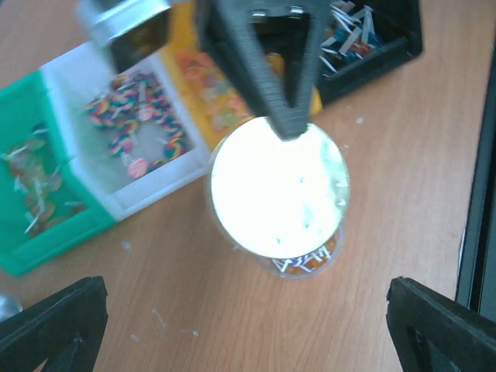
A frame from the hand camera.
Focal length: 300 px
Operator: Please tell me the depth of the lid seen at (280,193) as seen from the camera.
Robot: 172 mm
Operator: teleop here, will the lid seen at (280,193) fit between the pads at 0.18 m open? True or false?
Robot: true
